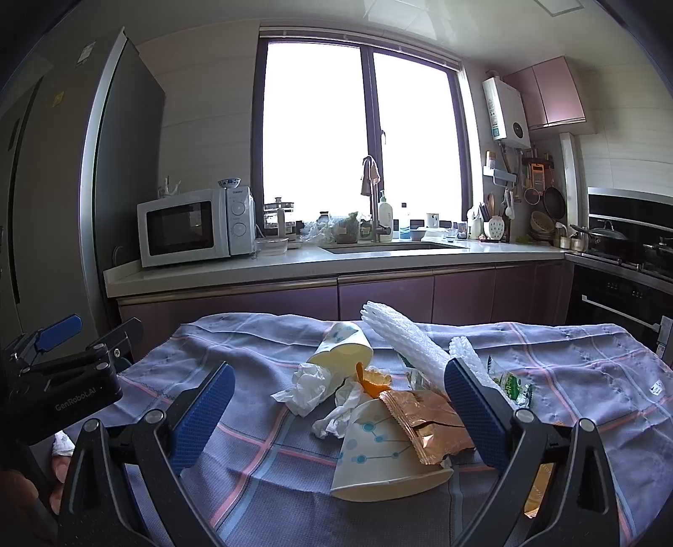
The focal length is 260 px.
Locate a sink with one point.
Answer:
(396, 248)

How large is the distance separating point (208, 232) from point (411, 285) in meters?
0.717

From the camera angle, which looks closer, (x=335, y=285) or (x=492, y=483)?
(x=492, y=483)

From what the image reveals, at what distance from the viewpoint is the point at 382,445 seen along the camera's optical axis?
16.3 cm

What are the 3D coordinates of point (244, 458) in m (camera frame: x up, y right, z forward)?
(-0.153, -0.086, 0.190)

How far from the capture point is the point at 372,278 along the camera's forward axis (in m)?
0.790

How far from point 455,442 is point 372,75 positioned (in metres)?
1.854

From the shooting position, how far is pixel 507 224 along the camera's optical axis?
58.42 inches

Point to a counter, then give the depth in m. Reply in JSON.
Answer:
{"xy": [295, 263], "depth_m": 0.722}

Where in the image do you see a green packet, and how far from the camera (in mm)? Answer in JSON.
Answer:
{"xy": [511, 385], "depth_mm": 239}

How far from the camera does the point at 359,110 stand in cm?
128.9

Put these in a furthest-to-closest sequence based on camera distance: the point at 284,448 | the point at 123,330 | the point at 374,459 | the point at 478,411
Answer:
1. the point at 284,448
2. the point at 374,459
3. the point at 123,330
4. the point at 478,411

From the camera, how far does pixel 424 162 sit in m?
1.489

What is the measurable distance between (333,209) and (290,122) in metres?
0.590

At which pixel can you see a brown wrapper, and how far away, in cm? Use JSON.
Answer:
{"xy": [429, 425], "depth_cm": 16.6}

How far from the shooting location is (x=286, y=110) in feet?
3.928

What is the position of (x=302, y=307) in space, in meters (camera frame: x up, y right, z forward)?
(-0.049, -0.105, 0.755)

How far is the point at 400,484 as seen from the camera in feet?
0.442

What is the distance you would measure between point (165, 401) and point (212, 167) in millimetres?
1189

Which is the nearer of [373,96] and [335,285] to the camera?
[335,285]

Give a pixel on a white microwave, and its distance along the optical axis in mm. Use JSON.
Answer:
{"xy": [194, 227], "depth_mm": 794}

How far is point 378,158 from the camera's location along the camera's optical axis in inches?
54.44

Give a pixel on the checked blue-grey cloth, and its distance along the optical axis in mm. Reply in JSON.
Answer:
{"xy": [269, 459], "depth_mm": 193}
